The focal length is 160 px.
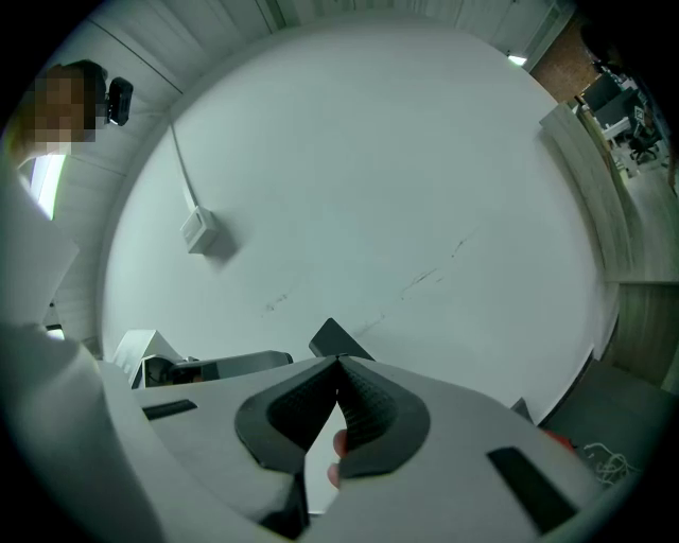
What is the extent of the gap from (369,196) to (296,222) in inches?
6.20

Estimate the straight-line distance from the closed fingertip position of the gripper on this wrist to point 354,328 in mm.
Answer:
208

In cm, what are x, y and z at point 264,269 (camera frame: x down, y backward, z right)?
(-0.3, -32.5, -16.2)

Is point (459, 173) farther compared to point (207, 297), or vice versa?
point (207, 297)

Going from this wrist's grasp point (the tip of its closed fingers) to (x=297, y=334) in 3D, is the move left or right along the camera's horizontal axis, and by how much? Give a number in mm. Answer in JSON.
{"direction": "left", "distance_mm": 82}

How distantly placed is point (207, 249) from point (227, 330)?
0.212 m

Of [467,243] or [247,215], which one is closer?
[467,243]

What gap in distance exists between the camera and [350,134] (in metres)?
0.305

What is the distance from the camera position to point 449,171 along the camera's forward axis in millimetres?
279

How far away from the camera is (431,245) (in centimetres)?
28.6

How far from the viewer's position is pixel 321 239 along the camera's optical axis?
311mm

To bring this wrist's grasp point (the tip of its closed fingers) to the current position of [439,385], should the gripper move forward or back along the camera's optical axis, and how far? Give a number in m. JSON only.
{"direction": "back", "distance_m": 0.047}

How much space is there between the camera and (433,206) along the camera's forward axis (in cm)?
28.5

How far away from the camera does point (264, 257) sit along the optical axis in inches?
12.78

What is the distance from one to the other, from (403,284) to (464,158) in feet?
1.106

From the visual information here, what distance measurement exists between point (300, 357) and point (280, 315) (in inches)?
4.02

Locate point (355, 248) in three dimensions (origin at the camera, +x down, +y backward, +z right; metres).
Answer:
(-0.043, -0.304, 0.030)

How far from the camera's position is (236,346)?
0.334 meters

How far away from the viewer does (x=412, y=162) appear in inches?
11.41

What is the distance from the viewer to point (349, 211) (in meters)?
0.305

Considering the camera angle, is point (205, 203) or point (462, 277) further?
point (205, 203)

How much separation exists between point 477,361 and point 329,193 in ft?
1.608

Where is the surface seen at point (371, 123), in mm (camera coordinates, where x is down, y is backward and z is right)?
(-354, -299, 76)

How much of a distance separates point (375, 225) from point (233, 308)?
365mm

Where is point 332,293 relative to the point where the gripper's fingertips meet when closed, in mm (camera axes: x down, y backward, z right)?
(-10, -202, -8)
